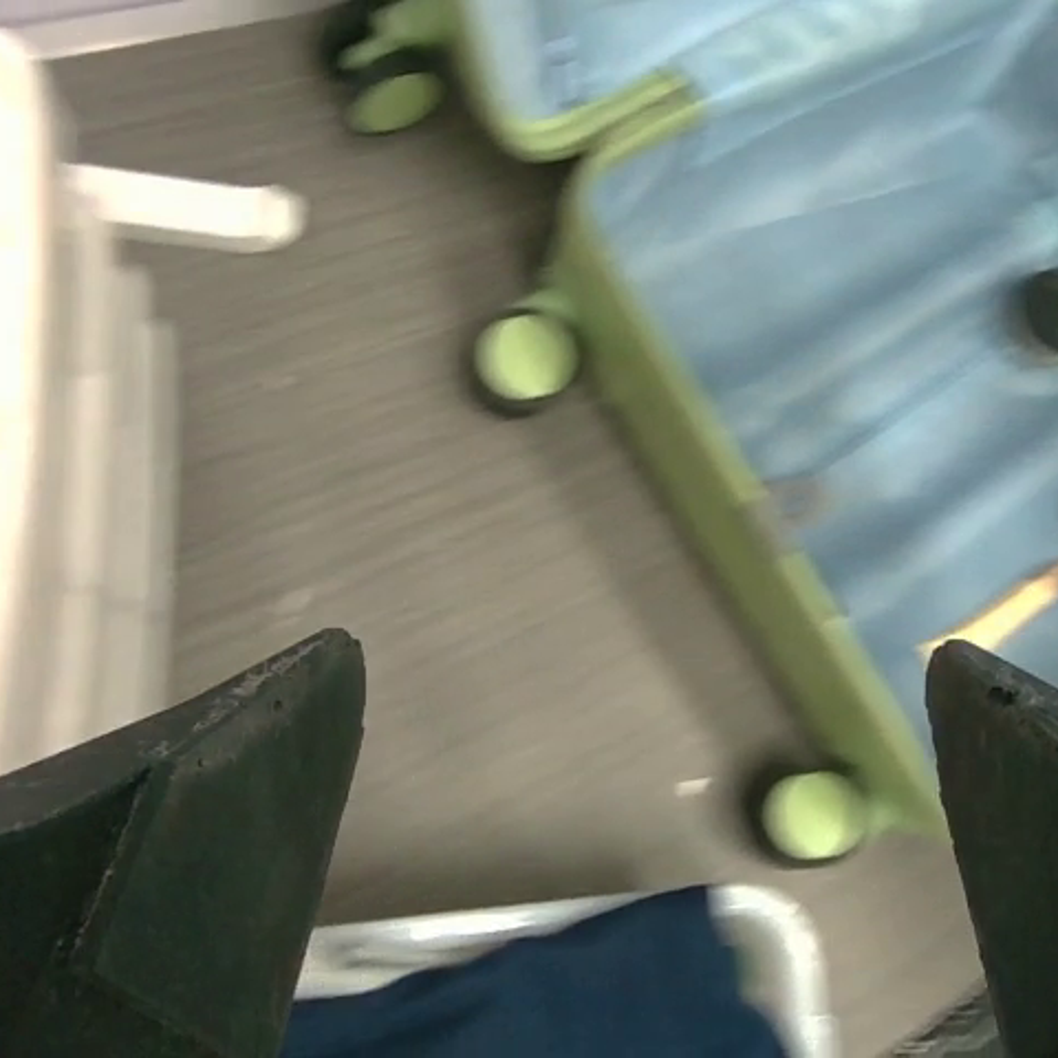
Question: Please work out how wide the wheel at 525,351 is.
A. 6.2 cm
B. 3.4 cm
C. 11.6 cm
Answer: A

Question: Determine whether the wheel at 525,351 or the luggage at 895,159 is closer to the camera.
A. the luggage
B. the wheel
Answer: B

